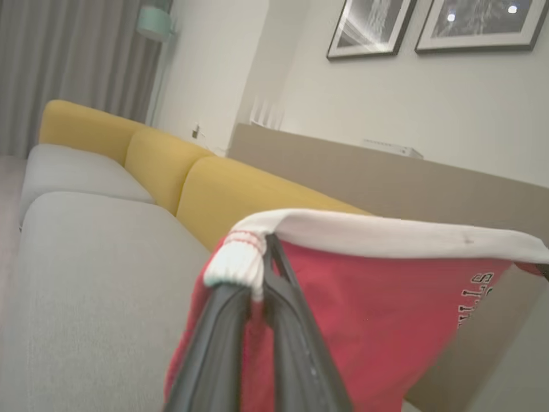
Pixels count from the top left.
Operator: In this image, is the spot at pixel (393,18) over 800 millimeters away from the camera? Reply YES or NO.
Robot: YES
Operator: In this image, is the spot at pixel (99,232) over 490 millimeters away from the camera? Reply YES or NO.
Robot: YES
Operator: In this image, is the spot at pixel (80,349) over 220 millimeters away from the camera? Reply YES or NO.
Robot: YES
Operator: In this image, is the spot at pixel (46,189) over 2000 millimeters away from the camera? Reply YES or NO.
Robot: NO
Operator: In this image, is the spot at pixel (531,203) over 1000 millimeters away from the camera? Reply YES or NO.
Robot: NO
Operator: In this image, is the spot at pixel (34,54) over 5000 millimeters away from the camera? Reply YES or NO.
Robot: NO
